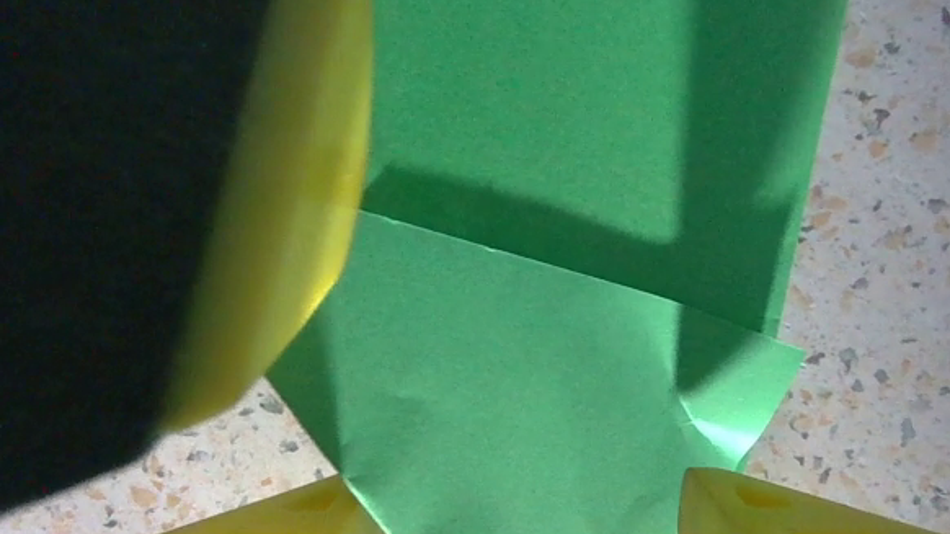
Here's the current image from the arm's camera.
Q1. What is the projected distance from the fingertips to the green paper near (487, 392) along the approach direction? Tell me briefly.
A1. About 0.5 in along the axis.

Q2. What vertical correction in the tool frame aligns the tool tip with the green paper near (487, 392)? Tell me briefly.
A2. Should be 0.4 in up.

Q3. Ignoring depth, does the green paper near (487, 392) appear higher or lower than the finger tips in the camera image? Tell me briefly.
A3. In the camera image, the green paper near (487, 392) appears higher than the finger tips.

